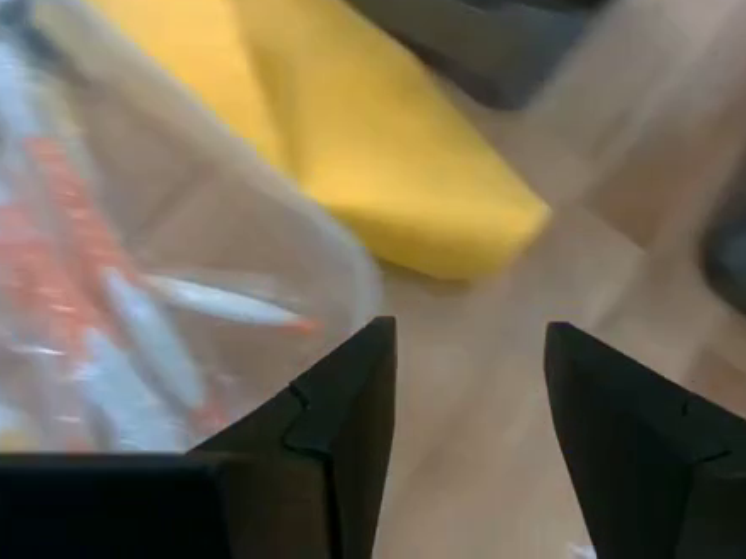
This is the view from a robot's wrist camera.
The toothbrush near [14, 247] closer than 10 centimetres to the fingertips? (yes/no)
No.
